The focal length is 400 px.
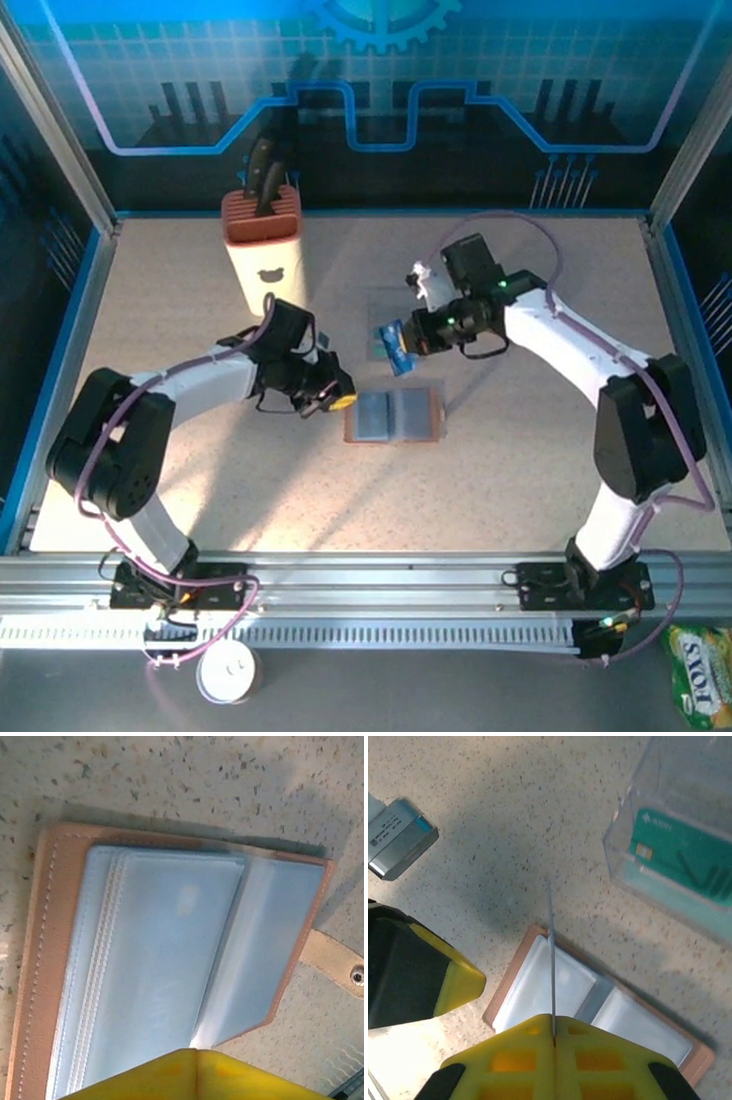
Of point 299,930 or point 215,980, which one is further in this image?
point 299,930

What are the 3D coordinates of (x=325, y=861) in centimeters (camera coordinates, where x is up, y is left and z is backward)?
(2.9, -7.3, -19.9)

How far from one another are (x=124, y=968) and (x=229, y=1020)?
0.280 feet

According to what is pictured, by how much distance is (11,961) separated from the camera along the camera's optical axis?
0.377 feet

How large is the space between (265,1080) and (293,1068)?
292mm

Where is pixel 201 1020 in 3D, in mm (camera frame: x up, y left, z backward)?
(-47, -9, -179)

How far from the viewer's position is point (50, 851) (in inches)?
4.00

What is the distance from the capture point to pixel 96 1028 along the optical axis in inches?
5.27

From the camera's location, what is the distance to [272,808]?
16.4 cm

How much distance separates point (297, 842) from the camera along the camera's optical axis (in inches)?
7.40

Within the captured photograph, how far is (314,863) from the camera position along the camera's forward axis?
191 millimetres

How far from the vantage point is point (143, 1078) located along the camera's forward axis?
0.074 m

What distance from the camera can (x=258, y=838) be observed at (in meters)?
0.166

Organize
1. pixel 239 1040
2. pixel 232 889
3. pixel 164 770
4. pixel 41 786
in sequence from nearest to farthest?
pixel 41 786 → pixel 164 770 → pixel 232 889 → pixel 239 1040

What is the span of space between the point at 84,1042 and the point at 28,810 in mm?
78

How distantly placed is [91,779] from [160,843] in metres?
0.029

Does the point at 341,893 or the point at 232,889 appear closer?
the point at 232,889

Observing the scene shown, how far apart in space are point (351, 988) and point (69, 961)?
6.26 inches

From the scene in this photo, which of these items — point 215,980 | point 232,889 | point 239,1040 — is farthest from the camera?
point 239,1040

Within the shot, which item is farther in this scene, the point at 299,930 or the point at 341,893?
the point at 341,893

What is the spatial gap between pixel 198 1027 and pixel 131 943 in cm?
7.2

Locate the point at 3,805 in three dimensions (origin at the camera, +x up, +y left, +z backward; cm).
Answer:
(2.7, 4.3, -9.6)

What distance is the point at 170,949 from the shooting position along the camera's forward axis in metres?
0.140
